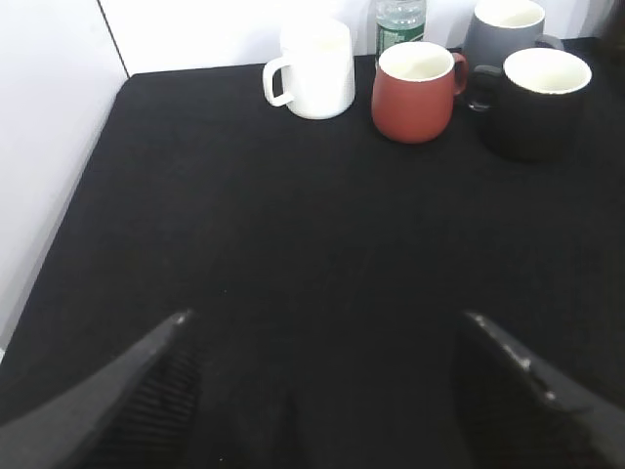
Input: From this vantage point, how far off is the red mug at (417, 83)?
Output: Roughly 47.2 centimeters from the viewpoint.
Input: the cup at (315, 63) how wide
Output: Just about 10.1 centimeters.
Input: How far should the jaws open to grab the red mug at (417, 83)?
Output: Around 8.5 centimeters across.
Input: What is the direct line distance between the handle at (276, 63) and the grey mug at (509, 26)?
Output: Estimated: 25.8 centimeters.
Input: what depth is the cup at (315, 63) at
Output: It's about 51.9 centimeters away.
